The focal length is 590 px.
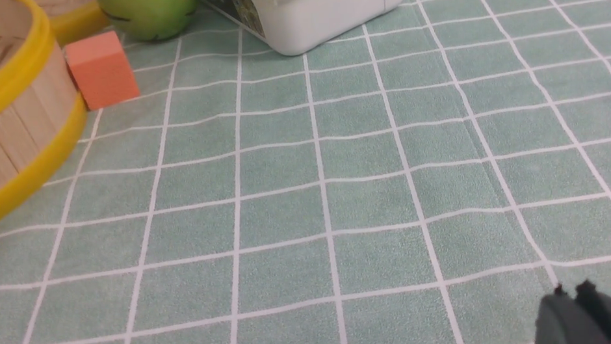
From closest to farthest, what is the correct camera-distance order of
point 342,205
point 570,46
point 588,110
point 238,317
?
point 238,317
point 342,205
point 588,110
point 570,46

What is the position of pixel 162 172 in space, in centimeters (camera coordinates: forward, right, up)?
(35.5, -8.4, 0.0)

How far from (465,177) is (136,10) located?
0.906 ft

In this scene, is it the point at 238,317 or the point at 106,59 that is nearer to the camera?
the point at 238,317

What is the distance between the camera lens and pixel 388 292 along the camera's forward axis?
0.867 feet

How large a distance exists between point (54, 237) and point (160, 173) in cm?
6.6

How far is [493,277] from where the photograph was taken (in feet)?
0.857

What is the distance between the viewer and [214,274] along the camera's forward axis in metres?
0.290

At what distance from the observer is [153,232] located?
1.045 feet

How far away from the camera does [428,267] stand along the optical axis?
0.891 ft

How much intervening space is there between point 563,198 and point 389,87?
14.0 cm

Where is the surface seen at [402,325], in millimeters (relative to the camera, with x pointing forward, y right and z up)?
(251, 42, -66)

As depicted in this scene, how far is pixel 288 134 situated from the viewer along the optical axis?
14.35 inches

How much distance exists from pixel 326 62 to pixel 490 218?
18.4 centimetres

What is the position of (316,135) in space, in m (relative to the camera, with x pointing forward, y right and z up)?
(0.359, 0.007, 0.022)

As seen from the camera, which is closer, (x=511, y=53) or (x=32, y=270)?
(x=32, y=270)

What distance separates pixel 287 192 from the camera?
32.5 cm

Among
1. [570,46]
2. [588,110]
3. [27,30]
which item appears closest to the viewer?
[588,110]

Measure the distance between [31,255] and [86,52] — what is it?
0.150 m

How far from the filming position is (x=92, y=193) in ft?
1.149

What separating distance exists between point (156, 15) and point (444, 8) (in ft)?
0.710

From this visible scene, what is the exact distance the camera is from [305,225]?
304 millimetres

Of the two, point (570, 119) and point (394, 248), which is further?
point (570, 119)
